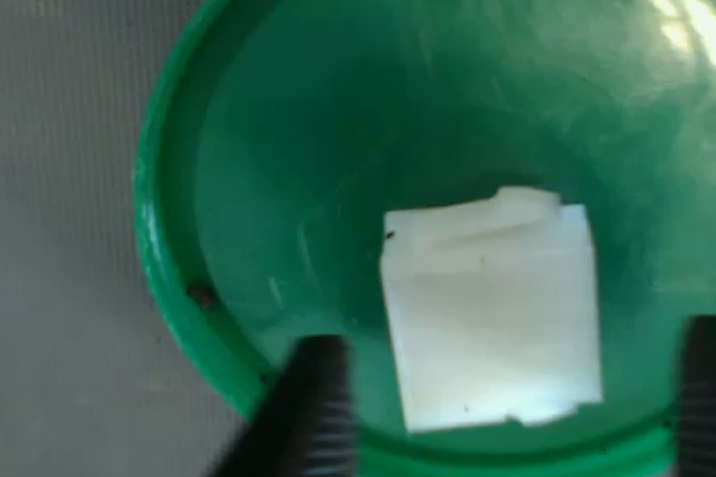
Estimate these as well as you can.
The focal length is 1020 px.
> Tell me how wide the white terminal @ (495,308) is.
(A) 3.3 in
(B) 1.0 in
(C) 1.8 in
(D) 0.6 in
B
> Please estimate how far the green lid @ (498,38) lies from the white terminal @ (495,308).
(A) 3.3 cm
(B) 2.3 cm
A
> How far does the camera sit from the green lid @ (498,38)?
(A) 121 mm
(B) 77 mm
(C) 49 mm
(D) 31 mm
A
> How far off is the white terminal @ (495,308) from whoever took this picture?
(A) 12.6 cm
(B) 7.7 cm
A
